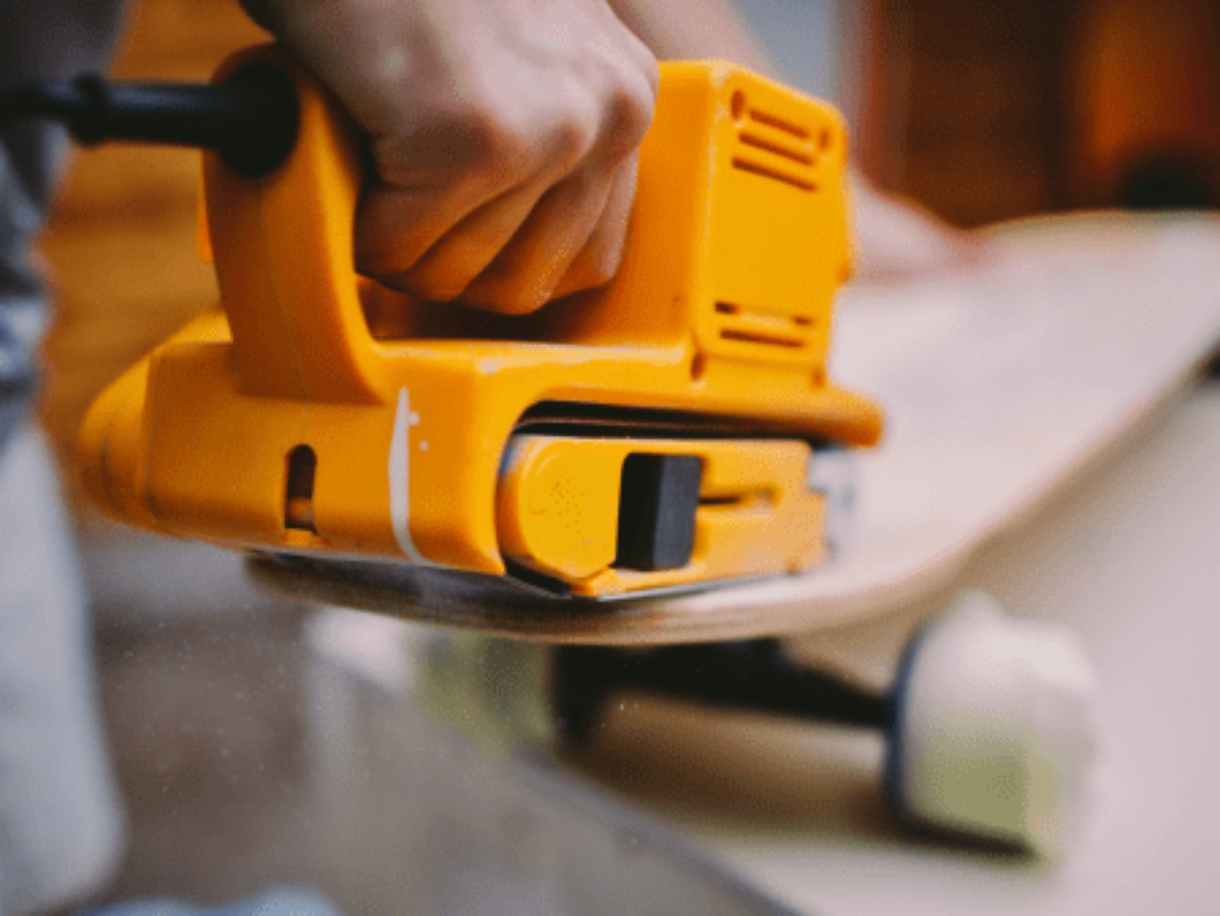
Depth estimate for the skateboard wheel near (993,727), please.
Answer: 0.250 metres
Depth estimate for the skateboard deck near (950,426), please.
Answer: 0.432 metres
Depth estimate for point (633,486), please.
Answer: 0.199 metres
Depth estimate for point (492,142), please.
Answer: 0.155 metres
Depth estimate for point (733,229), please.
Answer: 0.212 metres
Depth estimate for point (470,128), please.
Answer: 0.154 metres
